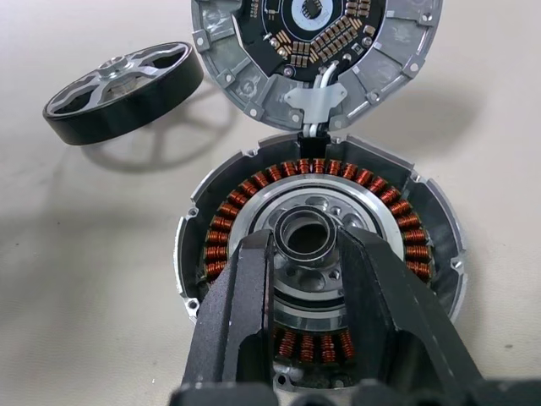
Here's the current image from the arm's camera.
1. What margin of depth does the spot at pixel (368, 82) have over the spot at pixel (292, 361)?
The spot at pixel (368, 82) is 4cm farther back.
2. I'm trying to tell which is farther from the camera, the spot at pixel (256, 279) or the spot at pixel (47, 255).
The spot at pixel (47, 255), it's more distant.
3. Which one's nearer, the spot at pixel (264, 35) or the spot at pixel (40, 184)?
The spot at pixel (264, 35) sits closer.
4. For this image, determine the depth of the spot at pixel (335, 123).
Around 13cm.
